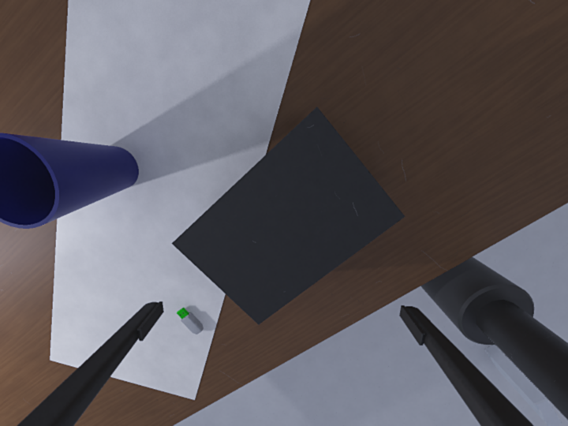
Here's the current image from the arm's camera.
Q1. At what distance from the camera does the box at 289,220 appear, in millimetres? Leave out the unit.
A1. 204

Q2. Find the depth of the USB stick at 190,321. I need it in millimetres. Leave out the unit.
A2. 333

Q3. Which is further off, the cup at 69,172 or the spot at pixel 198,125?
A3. spot at pixel 198,125

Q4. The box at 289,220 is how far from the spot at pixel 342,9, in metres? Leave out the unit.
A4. 0.214

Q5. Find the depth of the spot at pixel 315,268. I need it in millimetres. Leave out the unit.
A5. 216

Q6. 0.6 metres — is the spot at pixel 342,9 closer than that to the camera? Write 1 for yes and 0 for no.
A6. 1

